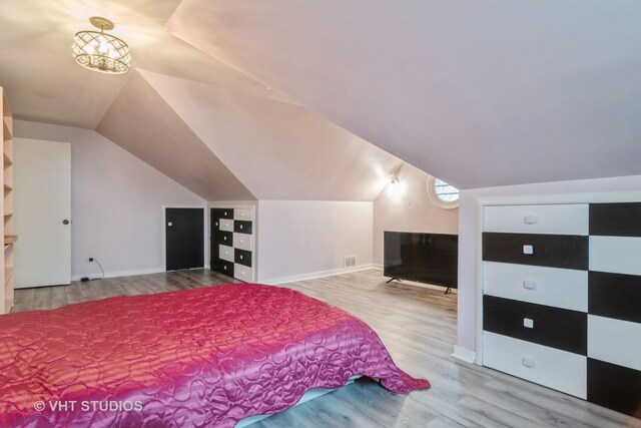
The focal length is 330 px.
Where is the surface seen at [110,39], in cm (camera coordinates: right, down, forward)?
(-155, -129, 243)

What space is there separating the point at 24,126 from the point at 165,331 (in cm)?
524

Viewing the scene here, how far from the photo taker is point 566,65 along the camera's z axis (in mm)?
1299

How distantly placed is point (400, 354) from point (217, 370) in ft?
5.59

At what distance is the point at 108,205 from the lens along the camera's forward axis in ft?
18.9

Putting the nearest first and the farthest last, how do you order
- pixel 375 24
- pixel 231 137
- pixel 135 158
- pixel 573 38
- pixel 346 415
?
pixel 573 38
pixel 375 24
pixel 346 415
pixel 231 137
pixel 135 158

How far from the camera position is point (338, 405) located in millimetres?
2023

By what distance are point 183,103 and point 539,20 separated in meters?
3.44

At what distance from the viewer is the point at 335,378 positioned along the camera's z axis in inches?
77.1

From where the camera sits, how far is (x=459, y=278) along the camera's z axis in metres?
2.79

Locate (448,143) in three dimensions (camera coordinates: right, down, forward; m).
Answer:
(0.84, -0.46, 2.16)

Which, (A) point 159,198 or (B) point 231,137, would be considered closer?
(B) point 231,137

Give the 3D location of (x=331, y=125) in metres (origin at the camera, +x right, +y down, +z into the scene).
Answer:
(0.14, -1.20, 4.48)

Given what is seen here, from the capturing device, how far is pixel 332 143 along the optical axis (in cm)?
479

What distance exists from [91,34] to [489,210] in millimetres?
3251

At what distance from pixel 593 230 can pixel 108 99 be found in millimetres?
5056

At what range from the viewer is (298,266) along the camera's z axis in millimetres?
5625

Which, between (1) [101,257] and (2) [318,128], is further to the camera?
(1) [101,257]

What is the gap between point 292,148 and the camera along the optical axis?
456cm

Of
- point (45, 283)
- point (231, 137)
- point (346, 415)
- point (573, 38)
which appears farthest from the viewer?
point (45, 283)

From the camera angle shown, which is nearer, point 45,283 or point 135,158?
point 45,283

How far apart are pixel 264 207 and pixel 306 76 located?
335 cm

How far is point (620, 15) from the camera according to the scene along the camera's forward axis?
3.41ft
